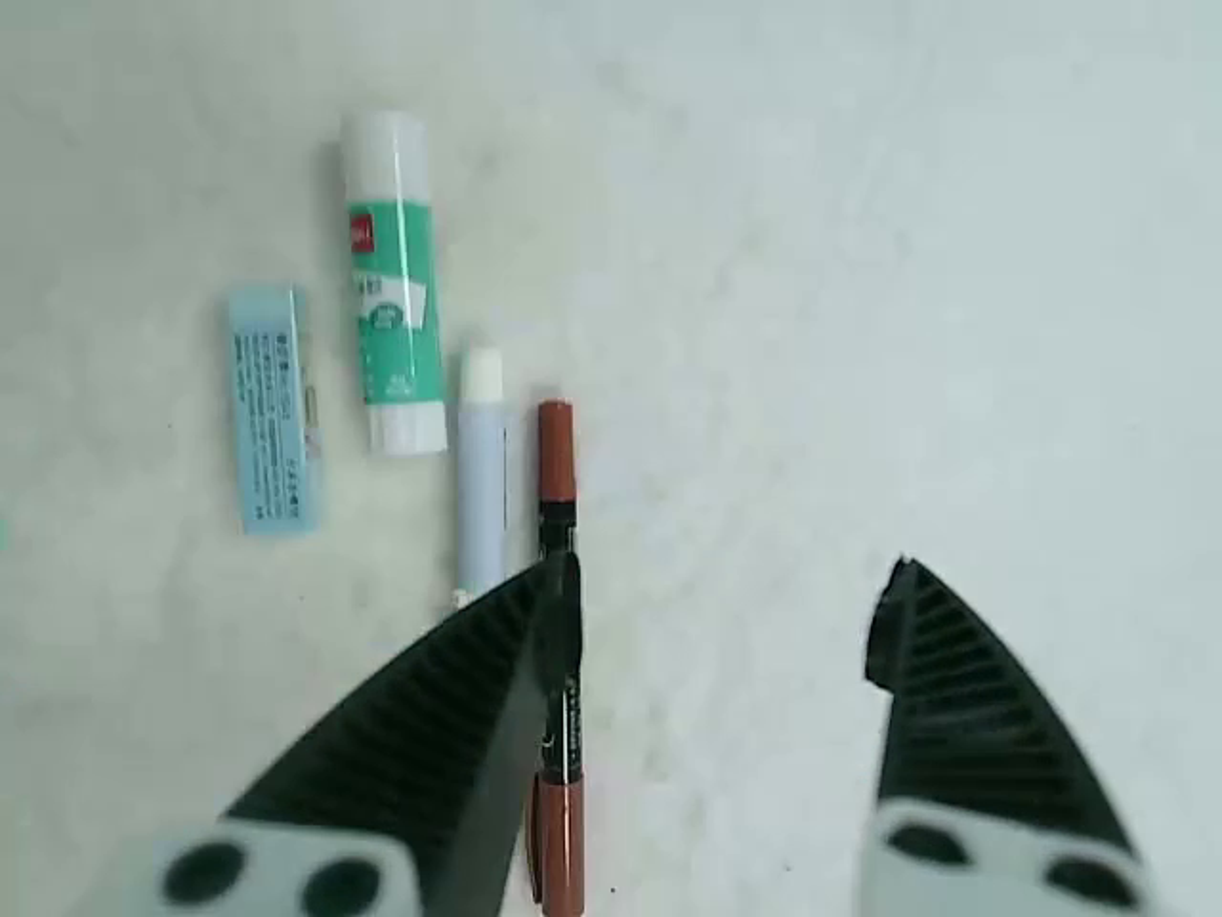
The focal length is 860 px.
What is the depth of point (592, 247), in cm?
26.0
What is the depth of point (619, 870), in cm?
27.5
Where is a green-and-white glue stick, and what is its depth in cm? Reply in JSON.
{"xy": [384, 142], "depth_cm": 22.9}
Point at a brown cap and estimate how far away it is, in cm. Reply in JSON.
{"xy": [558, 482], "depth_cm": 25.1}
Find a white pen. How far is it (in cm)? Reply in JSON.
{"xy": [482, 381], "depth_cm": 24.9}
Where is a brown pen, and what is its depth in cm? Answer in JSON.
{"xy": [554, 812], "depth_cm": 25.1}
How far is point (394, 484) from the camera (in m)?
0.250
